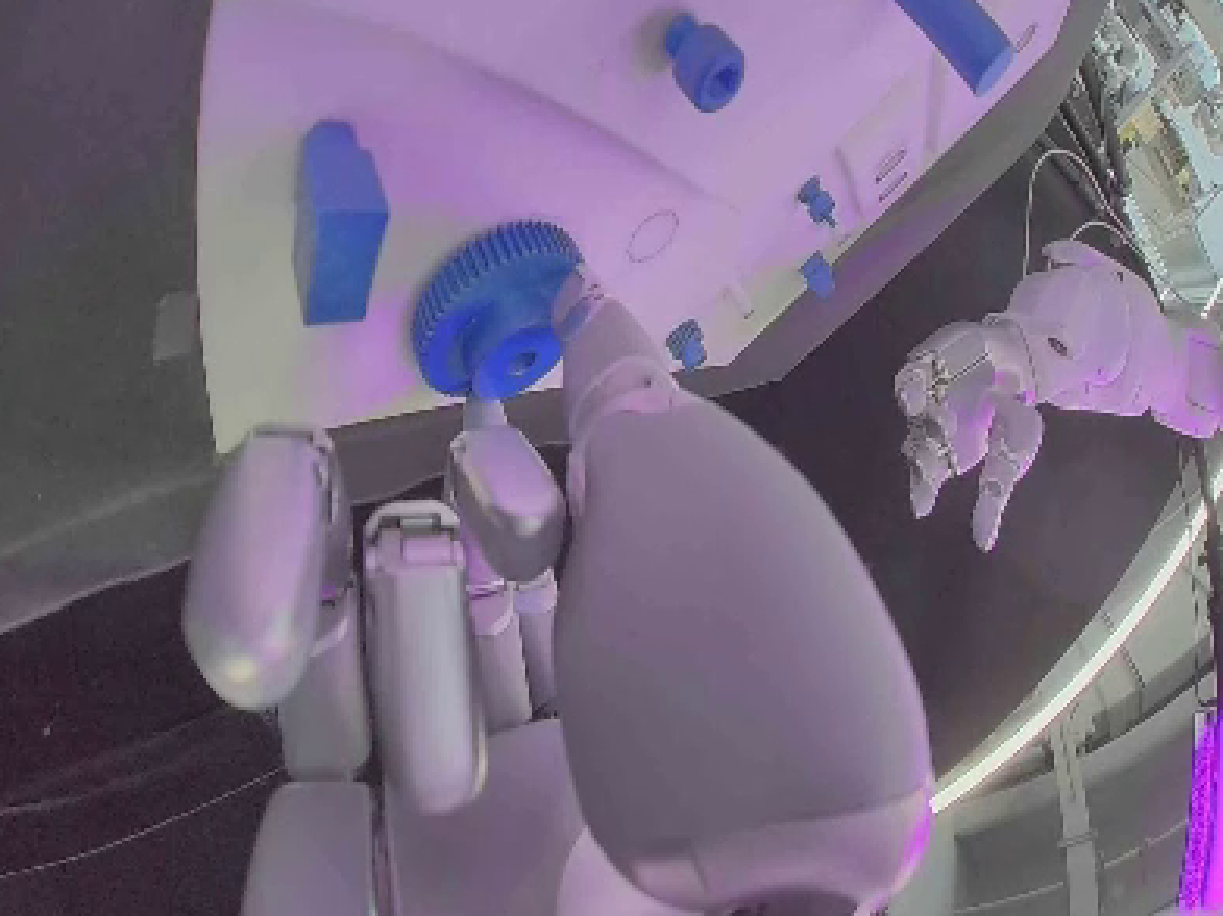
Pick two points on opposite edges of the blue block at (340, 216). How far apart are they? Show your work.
Actual size ≈ 2.9 cm
Edges: (340, 123), (340, 320)
Apparent size = 320 − 123 = 197 px
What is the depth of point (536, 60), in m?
0.065
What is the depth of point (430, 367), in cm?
11.9
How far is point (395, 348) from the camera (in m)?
0.122
